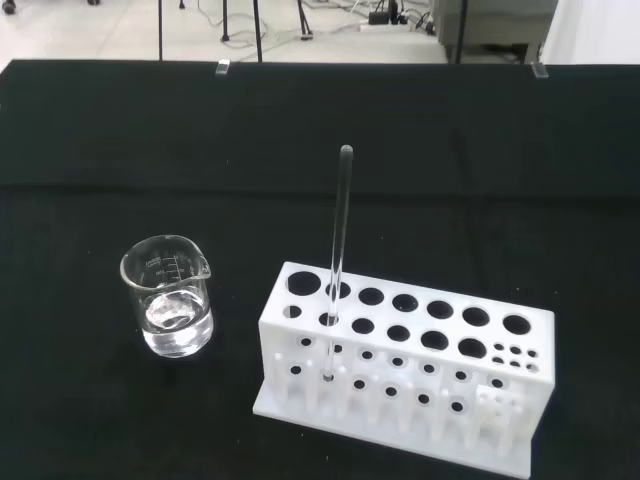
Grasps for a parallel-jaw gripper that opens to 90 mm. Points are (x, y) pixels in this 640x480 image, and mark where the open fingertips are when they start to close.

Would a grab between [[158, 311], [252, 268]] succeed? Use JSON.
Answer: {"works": false, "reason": "finger_hits_object"}

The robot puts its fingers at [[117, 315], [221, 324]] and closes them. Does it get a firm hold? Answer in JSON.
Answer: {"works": false, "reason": "slips"}

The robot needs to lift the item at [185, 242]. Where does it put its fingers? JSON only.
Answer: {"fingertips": [[115, 297], [218, 270]]}

